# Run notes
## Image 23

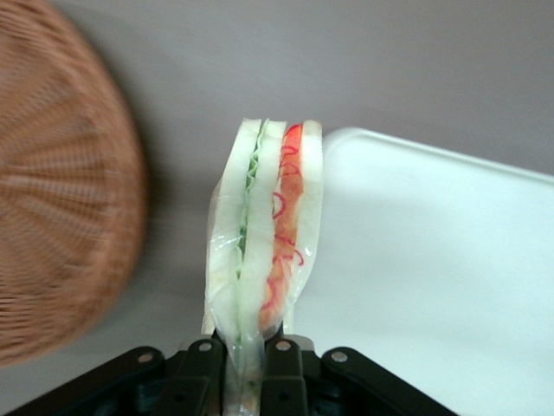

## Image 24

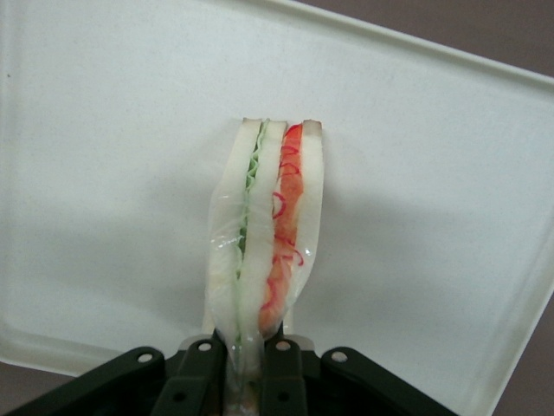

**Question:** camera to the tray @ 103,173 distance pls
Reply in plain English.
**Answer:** Depth: 21.2 centimeters.

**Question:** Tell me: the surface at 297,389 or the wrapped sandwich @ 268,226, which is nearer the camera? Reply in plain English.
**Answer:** The surface at 297,389 is nearer the lens.

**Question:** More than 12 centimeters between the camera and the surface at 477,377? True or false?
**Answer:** True.

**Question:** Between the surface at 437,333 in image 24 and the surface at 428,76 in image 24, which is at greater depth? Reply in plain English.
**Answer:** The surface at 437,333 in image 24 is farther.

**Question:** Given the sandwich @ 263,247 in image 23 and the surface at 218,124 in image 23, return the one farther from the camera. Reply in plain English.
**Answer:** Probably the surface at 218,124 in image 23.

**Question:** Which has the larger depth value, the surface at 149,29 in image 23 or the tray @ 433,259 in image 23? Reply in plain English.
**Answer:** The tray @ 433,259 in image 23 is farther.

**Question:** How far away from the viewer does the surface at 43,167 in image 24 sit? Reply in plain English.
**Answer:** That's 21.0 centimeters.

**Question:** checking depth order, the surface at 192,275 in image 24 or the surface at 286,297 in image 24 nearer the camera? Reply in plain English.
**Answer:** The surface at 286,297 in image 24 is nearer.

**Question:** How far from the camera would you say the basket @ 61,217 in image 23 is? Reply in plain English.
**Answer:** About 27.1 centimeters from the camera.

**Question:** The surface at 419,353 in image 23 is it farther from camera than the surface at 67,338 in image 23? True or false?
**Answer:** True.

